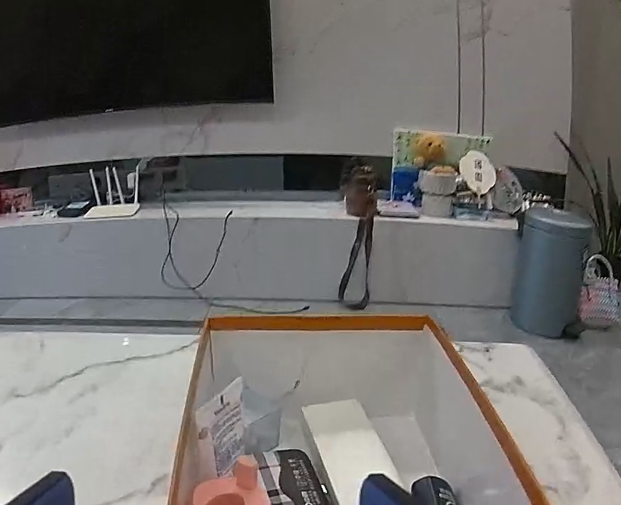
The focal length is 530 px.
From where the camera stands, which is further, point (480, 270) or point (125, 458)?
point (480, 270)

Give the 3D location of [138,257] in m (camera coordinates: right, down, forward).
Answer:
(-0.598, 0.008, 1.820)

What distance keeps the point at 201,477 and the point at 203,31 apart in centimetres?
171.6

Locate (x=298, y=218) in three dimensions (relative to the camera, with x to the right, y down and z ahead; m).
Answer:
(-0.040, -0.113, 1.798)

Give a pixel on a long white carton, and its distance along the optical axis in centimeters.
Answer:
[352,451], 42.2 centimeters

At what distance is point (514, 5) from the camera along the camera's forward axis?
1.799 m

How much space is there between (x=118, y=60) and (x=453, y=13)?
1220mm

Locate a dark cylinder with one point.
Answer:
(437, 493)

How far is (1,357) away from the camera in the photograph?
618 millimetres

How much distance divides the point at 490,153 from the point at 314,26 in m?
0.793

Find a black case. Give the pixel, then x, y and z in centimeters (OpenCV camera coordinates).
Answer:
(302, 486), at (-0.3, 17.9, 38.8)

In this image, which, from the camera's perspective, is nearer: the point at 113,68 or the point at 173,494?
the point at 173,494

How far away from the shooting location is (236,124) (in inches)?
76.08

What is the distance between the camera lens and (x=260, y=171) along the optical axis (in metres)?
2.013

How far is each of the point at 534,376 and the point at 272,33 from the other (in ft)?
5.164

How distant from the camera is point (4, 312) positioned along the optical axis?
5.757 feet

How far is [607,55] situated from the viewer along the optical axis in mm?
1848

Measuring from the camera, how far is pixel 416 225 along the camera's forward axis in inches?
71.16

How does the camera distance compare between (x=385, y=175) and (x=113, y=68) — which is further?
(x=385, y=175)

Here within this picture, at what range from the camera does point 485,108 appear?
75.63 inches

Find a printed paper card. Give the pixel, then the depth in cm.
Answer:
[223, 426], 35.5 cm
